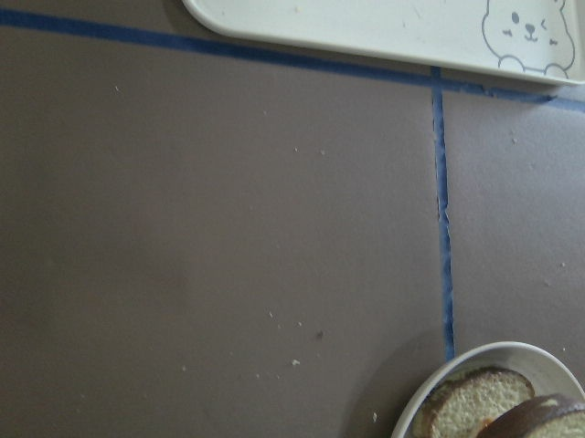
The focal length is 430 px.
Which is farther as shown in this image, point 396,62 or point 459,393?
point 396,62

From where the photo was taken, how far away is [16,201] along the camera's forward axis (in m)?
0.225

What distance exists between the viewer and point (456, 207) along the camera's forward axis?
33.4 centimetres

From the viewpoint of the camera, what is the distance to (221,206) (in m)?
0.265

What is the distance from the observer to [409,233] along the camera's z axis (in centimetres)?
31.6

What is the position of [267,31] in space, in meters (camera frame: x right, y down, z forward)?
(-0.017, -0.126, 0.280)

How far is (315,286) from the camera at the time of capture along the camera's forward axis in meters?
0.284

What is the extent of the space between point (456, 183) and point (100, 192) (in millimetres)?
257

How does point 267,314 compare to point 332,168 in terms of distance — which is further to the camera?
point 332,168

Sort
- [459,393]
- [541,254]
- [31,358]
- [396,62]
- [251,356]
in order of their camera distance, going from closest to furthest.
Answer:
[31,358] → [251,356] → [459,393] → [396,62] → [541,254]

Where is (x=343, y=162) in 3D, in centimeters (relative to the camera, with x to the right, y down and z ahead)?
(3.5, -4.1, 30.0)

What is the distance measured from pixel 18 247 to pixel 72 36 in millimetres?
122

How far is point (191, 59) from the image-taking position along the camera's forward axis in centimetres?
26.6

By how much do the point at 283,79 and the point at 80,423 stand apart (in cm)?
23.9

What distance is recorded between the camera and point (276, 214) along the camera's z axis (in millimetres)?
278

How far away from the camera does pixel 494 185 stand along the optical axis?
0.351 meters

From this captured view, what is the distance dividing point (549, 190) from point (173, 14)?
0.337m

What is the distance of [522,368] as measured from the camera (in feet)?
1.074

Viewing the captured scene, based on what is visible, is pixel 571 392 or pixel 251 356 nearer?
pixel 251 356

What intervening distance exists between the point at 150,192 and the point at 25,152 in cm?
6.7

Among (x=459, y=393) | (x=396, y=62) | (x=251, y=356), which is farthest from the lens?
(x=396, y=62)

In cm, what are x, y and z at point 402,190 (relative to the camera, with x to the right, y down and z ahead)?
(8.2, -2.3, 31.6)

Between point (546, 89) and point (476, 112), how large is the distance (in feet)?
0.295
